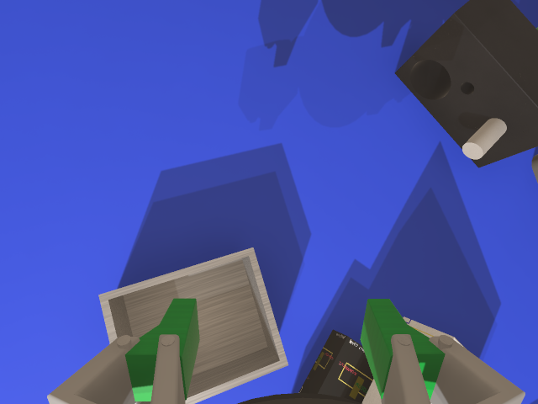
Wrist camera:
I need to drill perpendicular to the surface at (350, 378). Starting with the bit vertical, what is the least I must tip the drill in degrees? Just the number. 0
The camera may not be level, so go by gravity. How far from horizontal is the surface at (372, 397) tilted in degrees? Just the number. 66
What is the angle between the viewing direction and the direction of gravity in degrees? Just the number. 16
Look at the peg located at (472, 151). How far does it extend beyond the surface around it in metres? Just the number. 0.034
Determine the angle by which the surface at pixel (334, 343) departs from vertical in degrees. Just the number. 0
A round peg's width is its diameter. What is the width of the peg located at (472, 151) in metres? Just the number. 0.016
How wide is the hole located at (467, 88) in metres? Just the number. 0.011
